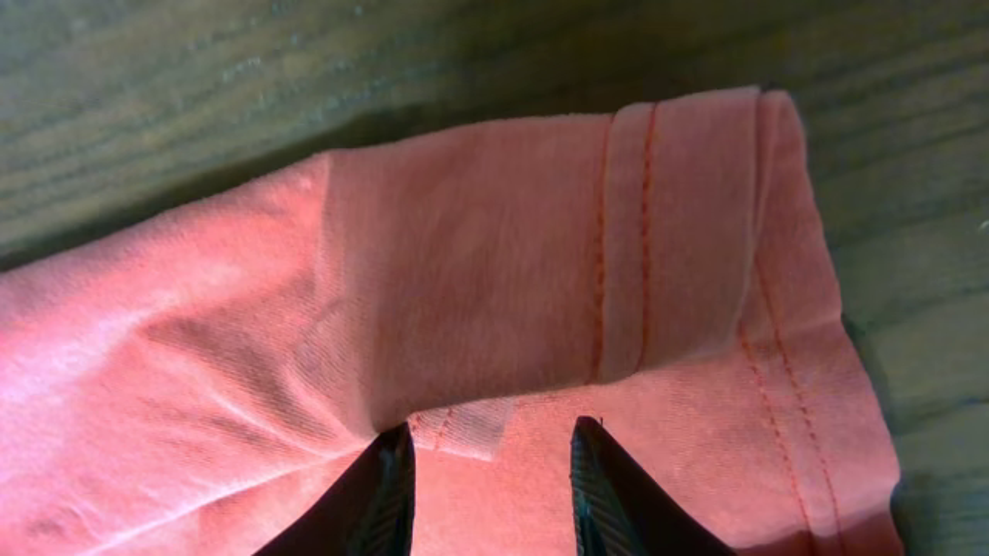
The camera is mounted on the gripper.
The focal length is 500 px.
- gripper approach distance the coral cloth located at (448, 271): 1.0 centimeters
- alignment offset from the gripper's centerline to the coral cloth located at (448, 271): left: 0.7 centimeters, up: 3.5 centimeters
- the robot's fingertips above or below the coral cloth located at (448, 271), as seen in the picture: below
